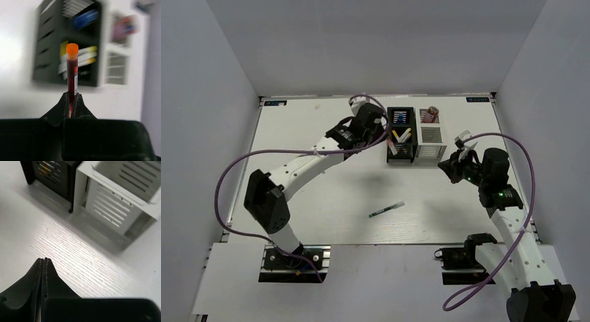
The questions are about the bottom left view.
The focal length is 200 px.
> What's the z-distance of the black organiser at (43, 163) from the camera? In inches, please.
11.5 in.
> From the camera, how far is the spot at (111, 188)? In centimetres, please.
22.8 cm.
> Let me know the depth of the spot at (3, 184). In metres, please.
0.369 m.
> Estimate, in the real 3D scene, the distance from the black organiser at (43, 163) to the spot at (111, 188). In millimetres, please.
126 mm.
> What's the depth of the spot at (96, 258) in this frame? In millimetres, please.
335 mm.
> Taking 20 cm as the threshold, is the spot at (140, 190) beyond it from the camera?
Yes.
